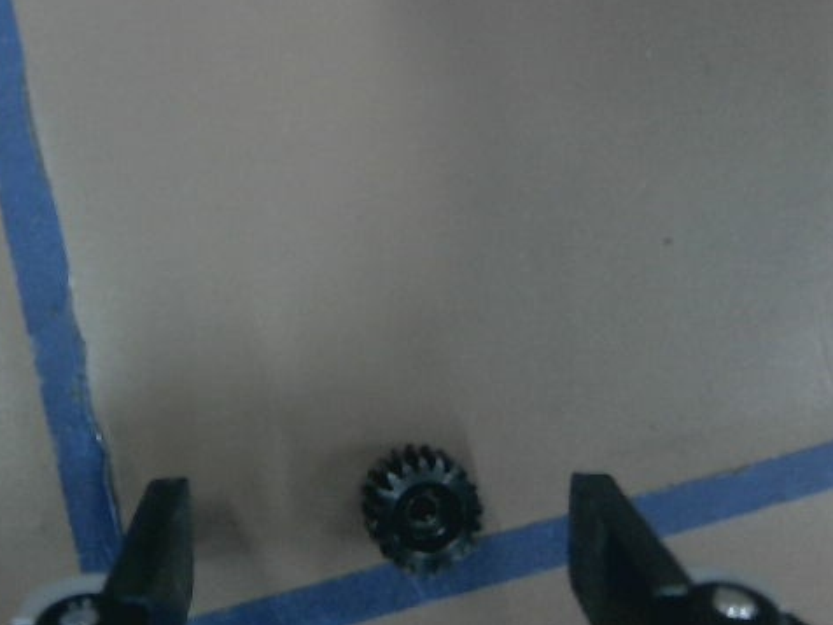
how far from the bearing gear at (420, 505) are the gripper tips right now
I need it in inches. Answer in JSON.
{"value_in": 0.4}
